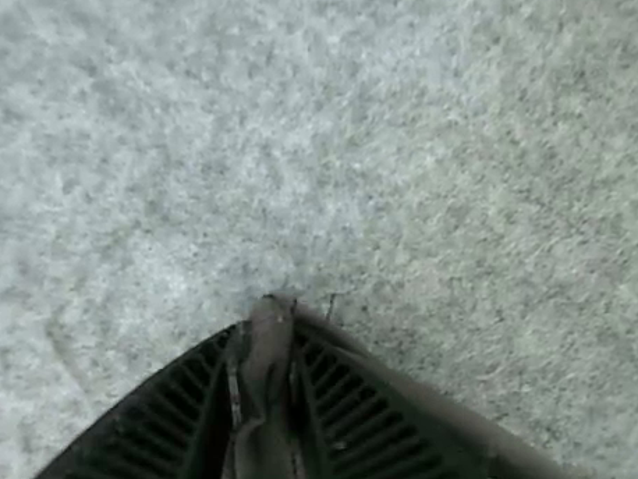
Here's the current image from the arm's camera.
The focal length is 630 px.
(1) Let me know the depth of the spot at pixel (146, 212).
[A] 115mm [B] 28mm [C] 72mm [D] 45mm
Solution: A
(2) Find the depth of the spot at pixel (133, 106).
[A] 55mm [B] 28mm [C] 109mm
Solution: C
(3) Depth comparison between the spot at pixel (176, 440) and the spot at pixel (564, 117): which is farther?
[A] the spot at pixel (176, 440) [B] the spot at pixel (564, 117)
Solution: B
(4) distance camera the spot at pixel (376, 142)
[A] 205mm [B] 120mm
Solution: B
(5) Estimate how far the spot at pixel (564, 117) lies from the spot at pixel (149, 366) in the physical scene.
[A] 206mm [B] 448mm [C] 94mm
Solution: C
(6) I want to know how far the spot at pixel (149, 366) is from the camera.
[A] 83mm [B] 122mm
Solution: B
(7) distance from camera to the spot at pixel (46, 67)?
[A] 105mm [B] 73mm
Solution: A
